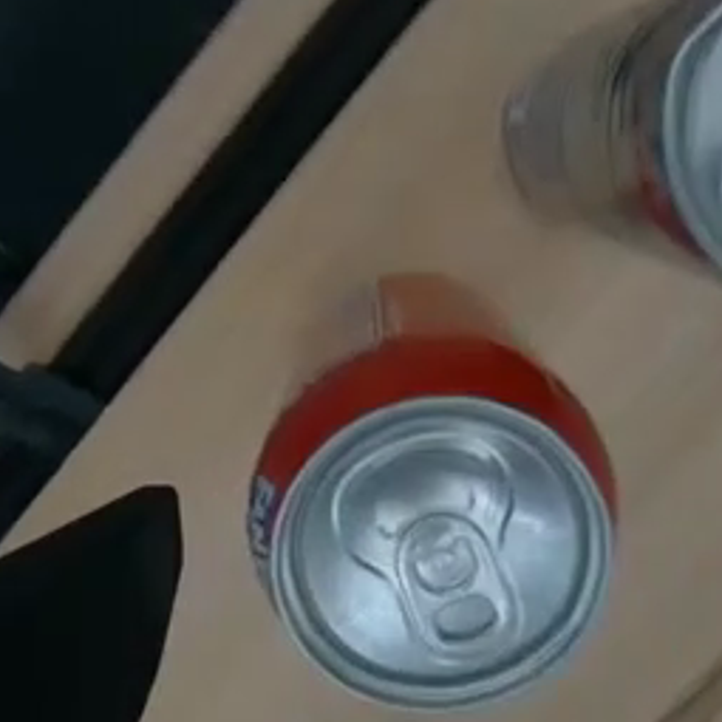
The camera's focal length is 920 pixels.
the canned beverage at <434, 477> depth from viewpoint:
14.1cm
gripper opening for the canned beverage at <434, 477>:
6.1cm
